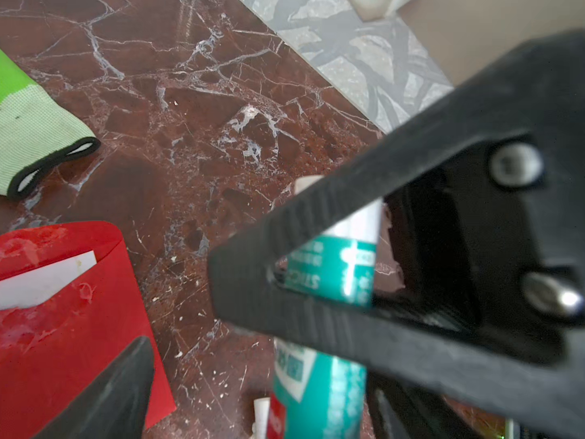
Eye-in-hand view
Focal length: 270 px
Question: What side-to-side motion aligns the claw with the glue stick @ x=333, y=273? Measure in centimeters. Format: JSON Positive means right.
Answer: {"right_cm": 1.8}

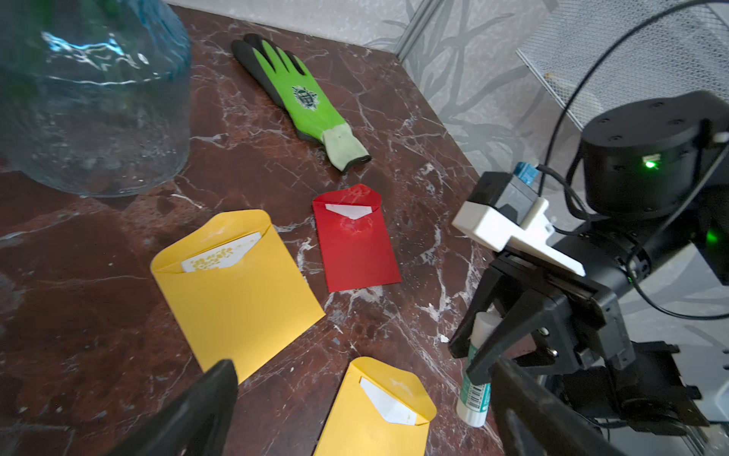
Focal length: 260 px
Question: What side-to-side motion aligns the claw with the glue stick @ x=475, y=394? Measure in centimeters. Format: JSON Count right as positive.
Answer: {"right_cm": 9.1}

